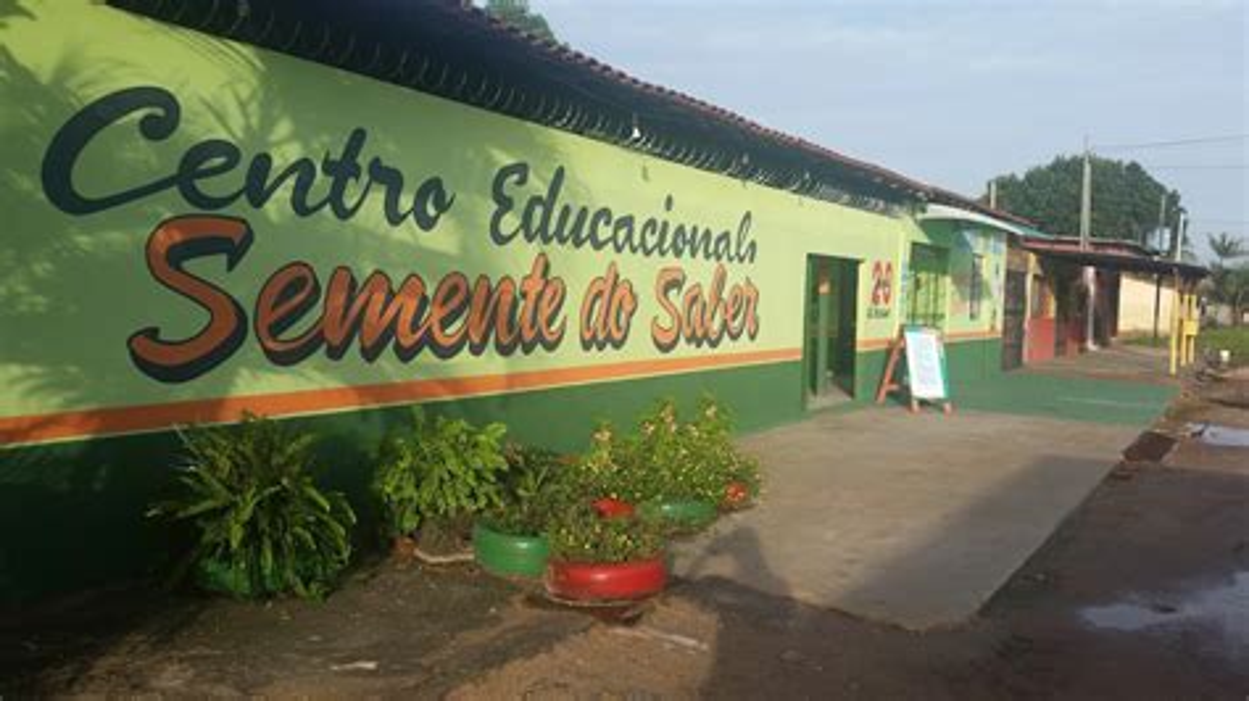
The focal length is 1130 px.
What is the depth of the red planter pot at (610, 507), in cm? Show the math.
Edges: (592, 507), (635, 507)
True size ≈ 26.0 cm
Apparent size = 635 − 592 = 43 px
Distance = focal length × true size / apparent size = 1130 × 26.0 / 43 = 683.3 cm
